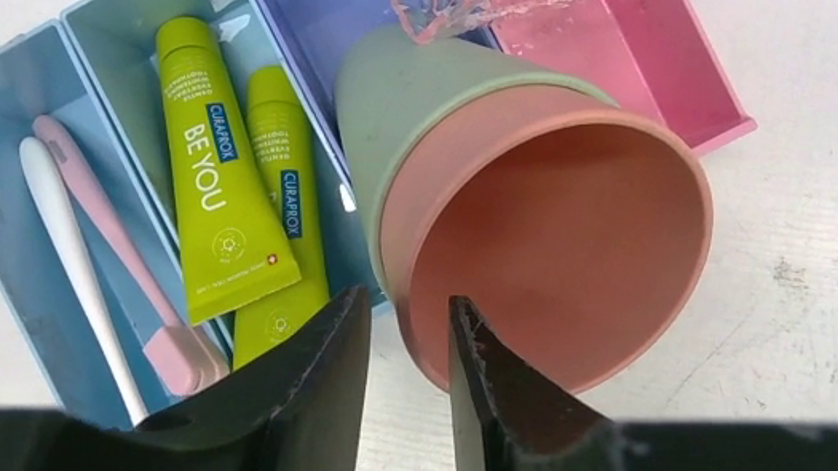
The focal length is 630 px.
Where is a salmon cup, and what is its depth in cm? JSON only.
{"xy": [559, 241], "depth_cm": 18.9}
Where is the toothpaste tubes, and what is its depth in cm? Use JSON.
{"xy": [221, 171], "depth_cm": 24.8}
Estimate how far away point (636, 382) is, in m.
0.315
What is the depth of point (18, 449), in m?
0.033
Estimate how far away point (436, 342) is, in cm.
15.8
